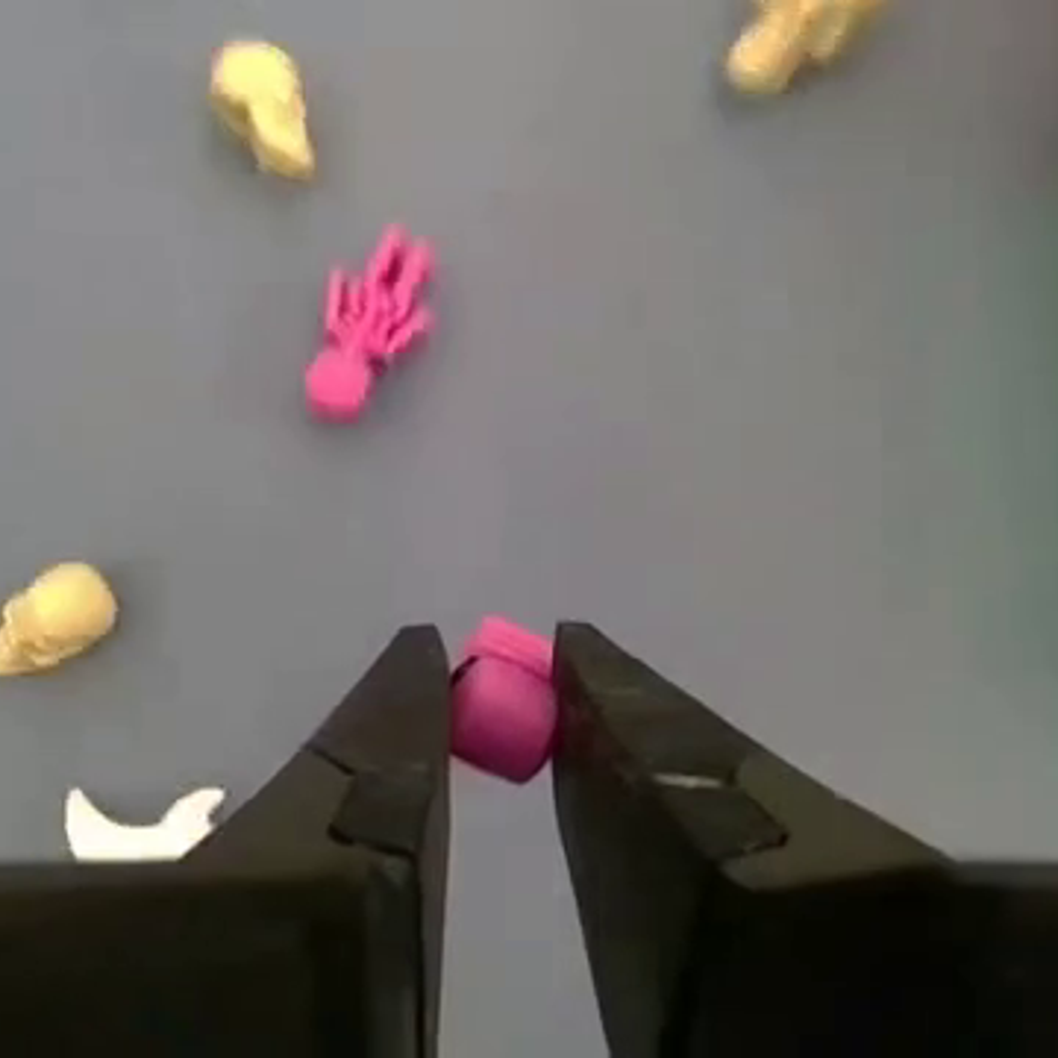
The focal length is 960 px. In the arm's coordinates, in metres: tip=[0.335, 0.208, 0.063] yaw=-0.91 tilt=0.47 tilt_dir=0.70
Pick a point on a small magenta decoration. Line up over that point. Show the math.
Small magenta decoration: at (498, 709)
Where the gripper would land: (495, 689)
Error right in the picture: about 0.000 m
Error up in the picture: about -0.001 m
Picture right, in the arm's axes = (cos(yaw), sin(yaw)) = (cos(-0.91), sin(-0.91)) = (0.614, -0.790)
Picture up, in the arm's axes = (-sin(yaw), cos(yaw)) = (0.790, 0.614)
Move = error right * picture right + error up * picture up = 0.000 * (0.614, -0.790) + (-0.001) * (0.790, 0.614) = (-0.001, -0.001) m
New position = tip + move = (0.335, 0.208) + (-0.001, -0.001) = (0.334, 0.207) m
Distance to move = sqrt((-0.001)^2 + (-0.001)^2) = 0.001 m
Already lined up (within 0.02 m)? 0.001 < 0.02, so yes
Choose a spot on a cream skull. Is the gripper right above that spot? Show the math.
Cream skull: at (48, 615)
Where the gripper would land: (495, 689)
Error right in the picture: about -0.070 m
Error up in the picture: about 0.009 m
Picture right, in the arm's axes = (cos(yaw), sin(yaw)) = (cos(-0.91), sin(-0.91)) = (0.614, -0.790)
Picture up, in the arm's axes = (-sin(yaw), cos(yaw)) = (0.790, 0.614)
Move = error right * picture right + error up * picture up = -0.070 * (0.614, -0.790) + 0.009 * (0.790, 0.614) = (-0.036, 0.061) m
New position = tip + move = (0.335, 0.208) + (-0.036, 0.061) = (0.299, 0.269) m
Distance to move = sqrt((-0.036)^2 + 0.061^2) = 0.071 m
Lined up (within 0.02 m)? 0.071 >= 0.02, so no
